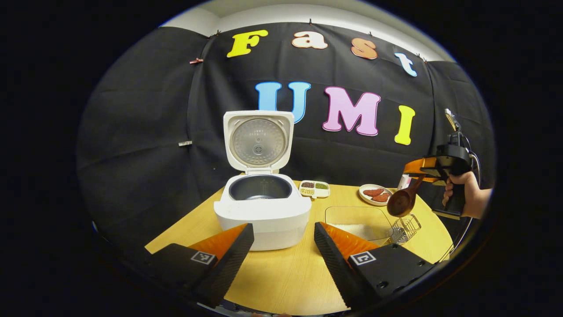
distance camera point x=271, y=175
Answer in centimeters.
The camera is 50.9cm from point x=271, y=175.
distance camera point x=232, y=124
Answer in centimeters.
The camera is 42.5cm from point x=232, y=124.
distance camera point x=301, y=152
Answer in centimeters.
The camera is 79.9cm from point x=301, y=152.
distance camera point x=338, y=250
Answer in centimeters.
The camera is 8.2cm from point x=338, y=250.
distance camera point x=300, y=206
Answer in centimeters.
The camera is 27.9cm from point x=300, y=206.
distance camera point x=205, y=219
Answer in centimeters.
The camera is 42.2cm from point x=205, y=219.
